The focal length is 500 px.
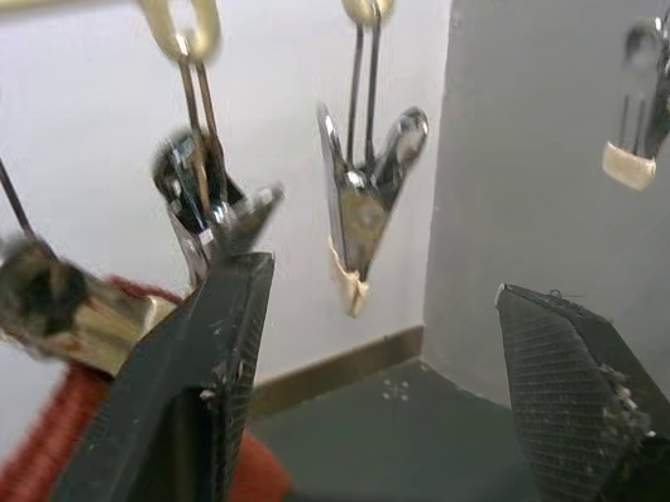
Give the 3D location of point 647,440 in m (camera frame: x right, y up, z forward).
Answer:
(0.040, -0.024, 0.061)

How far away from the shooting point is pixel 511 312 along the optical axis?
104mm

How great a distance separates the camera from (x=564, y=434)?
75 mm

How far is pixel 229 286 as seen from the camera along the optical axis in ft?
0.27

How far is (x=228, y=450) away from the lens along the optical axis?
69 millimetres

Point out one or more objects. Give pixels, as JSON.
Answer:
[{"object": "clip", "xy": [36, 290]}]

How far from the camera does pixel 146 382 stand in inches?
2.54

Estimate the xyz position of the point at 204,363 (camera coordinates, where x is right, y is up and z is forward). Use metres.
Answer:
(-0.017, -0.015, 0.067)

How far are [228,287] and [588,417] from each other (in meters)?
0.06

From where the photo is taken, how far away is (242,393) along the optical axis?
2.89 inches

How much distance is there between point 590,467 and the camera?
68 mm

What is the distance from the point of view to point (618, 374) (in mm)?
69

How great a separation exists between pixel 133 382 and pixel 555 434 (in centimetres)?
6.4
